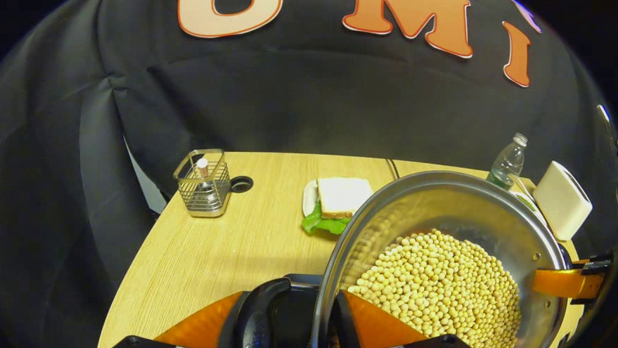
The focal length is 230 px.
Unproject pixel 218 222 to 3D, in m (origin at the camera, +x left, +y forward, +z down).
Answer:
(0.183, 0.412, 0.109)

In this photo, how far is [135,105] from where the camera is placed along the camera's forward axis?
508 millimetres

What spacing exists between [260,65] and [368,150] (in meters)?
0.38

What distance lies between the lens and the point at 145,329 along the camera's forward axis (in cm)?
19.0

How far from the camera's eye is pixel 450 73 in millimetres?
402

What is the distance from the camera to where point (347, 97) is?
1.634 feet

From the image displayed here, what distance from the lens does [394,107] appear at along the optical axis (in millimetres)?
500

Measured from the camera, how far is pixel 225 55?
0.45m

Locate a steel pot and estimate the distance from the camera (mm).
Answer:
[457, 203], 199 mm

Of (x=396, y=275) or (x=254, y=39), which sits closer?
(x=396, y=275)

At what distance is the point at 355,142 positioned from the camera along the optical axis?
59.7cm

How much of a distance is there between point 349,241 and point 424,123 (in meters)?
0.52

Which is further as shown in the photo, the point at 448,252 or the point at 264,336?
the point at 448,252

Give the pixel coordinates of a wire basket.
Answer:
(202, 183)

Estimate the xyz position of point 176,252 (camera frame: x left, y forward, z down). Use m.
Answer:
(0.245, 0.334, 0.159)

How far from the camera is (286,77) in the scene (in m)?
0.49

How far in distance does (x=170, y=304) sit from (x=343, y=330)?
31.4 centimetres

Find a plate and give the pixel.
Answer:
[310,198]

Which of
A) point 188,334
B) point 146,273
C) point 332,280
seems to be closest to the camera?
point 188,334

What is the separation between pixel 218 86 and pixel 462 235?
61.5cm
